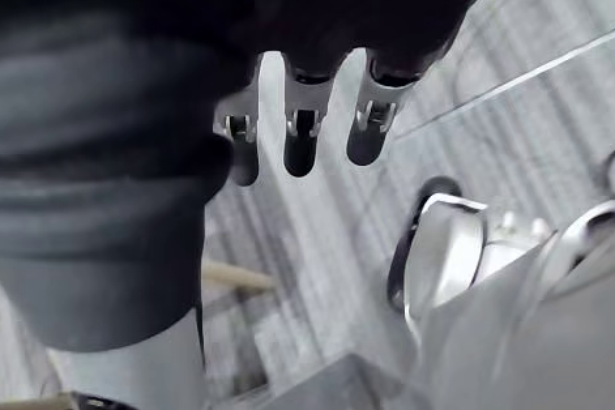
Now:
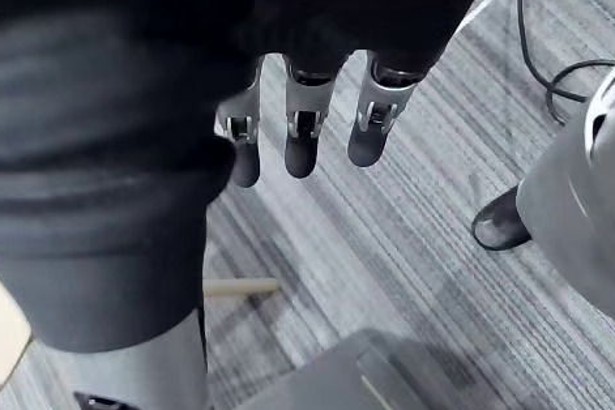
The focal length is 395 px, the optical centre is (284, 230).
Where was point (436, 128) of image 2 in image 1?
[484, 169]
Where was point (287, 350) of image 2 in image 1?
[263, 356]
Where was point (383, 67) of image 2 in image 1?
on the gripper
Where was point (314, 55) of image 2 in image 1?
on the gripper
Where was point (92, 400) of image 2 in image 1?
on the gripper
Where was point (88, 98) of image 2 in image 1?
on the gripper
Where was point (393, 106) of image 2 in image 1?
on the gripper
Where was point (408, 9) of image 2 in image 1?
on the gripper
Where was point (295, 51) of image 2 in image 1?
on the gripper
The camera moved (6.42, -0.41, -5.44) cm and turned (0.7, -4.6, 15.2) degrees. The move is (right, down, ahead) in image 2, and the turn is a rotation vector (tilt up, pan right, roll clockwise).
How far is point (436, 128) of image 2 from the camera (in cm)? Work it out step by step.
In image 1: (484, 169)
Lens distortion: small
With the camera's turn undone = (484, 169) rotated by (-0.7, 4.6, -15.2) degrees = (501, 115)
Shift in x = 501 − 436 = 65 px
Pixels from centre = 501 − 284 = 217 px
Depth = (focal length × move right − pixels from centre × move ahead) / shift = (395 × 6.42 − 217 × (-5.44)) / 65 = (2535.9 − (-1180.48)) / 65 = 3716.38 / 65 = 57.2 cm
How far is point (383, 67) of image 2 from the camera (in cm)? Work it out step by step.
In image 1: it moves with the camera, so can't triangulate
Depth ≈ 11.8 cm
